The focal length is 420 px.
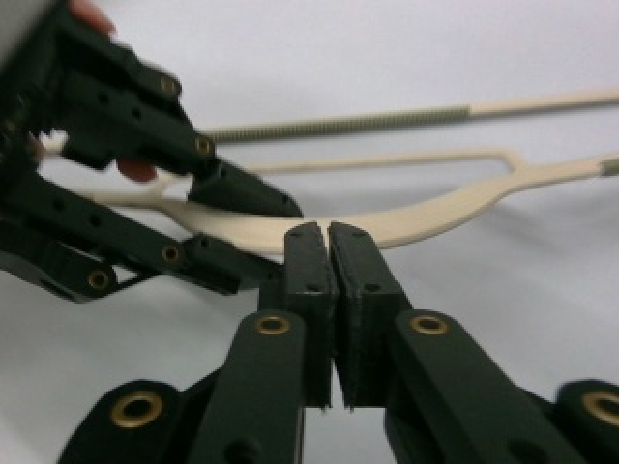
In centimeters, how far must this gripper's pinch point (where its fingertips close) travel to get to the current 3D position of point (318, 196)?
9.8

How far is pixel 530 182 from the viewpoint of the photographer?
0.153 meters

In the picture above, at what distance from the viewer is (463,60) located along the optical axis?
0.804 feet

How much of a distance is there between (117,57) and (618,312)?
0.195 m

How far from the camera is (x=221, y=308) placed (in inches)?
7.15

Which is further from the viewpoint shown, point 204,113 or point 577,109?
point 204,113

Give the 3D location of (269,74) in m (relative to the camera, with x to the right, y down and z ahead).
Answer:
(-0.025, -0.099, 0.261)

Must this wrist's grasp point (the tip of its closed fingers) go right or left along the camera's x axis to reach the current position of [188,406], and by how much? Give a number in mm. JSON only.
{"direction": "left", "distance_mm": 20}

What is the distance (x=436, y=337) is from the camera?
0.067 metres

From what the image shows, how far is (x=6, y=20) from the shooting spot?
94mm

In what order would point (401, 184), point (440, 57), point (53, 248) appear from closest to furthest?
1. point (53, 248)
2. point (401, 184)
3. point (440, 57)

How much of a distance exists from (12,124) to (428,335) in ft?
0.341

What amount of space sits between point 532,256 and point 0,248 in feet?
0.605

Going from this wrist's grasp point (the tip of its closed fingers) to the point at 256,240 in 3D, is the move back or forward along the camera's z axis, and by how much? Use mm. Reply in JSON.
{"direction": "forward", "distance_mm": 23}

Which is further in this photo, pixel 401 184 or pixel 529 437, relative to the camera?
pixel 401 184

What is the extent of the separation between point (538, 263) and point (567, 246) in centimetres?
1.5

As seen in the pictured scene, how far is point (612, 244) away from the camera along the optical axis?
0.576ft

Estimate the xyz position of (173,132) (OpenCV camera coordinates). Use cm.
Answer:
(-4.4, -3.2, 13.4)

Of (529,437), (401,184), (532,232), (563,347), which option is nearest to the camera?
(529,437)

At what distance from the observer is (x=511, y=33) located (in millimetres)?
252

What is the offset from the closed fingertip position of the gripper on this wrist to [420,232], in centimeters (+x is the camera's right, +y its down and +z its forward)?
(2.9, -0.6, 1.0)

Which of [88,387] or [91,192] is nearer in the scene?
[88,387]

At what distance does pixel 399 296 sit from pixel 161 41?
29.5 centimetres

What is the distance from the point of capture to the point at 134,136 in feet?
0.427

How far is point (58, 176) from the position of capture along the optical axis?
235 mm

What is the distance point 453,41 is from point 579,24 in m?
0.070

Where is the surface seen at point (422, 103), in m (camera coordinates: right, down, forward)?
(0.061, -0.070, 0.232)
